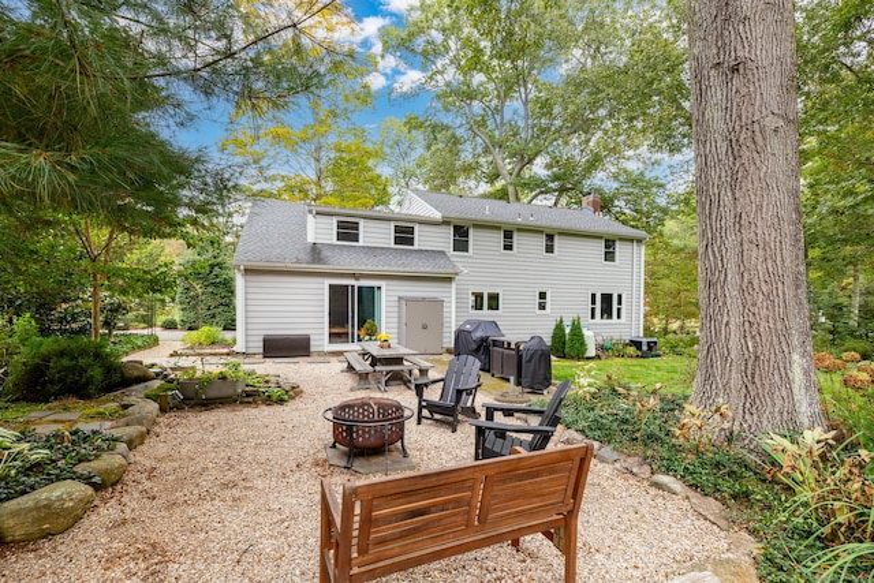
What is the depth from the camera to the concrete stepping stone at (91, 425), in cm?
406.6
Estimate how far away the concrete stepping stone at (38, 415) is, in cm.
448.0
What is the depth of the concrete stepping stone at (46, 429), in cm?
391.2
